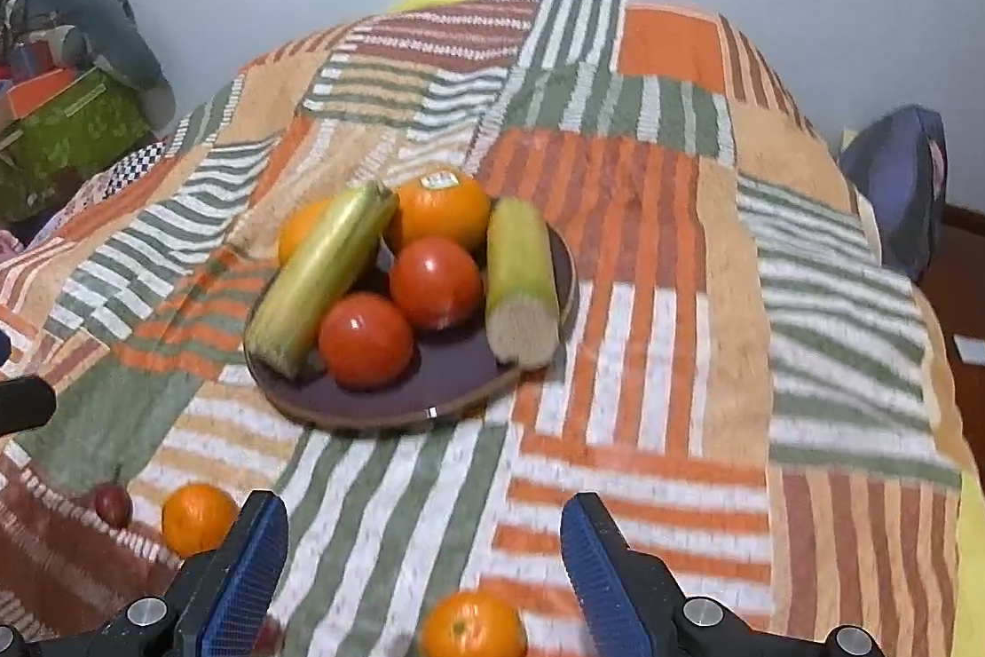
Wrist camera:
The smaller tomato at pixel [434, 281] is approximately 44mm in width.
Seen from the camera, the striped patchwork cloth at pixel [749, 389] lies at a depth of 223mm.
